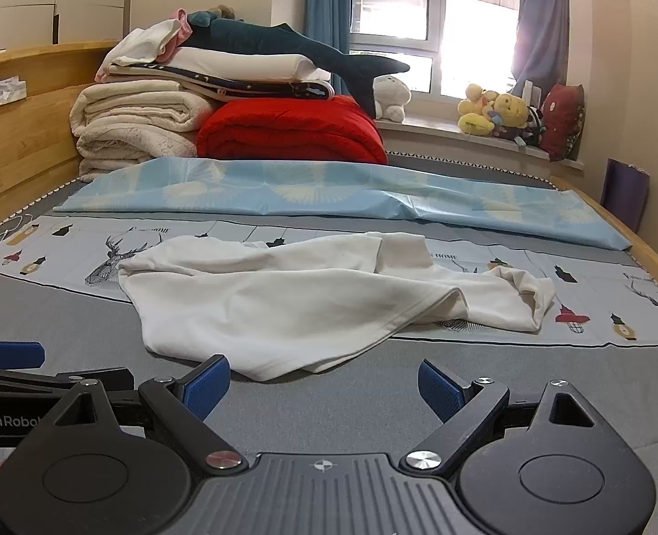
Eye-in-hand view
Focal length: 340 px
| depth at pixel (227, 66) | 92.2 centimetres. |
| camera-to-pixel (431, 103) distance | 179.6 centimetres. |
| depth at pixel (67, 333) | 39.8 centimetres. |
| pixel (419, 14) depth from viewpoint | 170.9 centimetres. |
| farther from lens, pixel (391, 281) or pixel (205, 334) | Pixel (391, 281). |
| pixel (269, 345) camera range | 36.9 centimetres. |
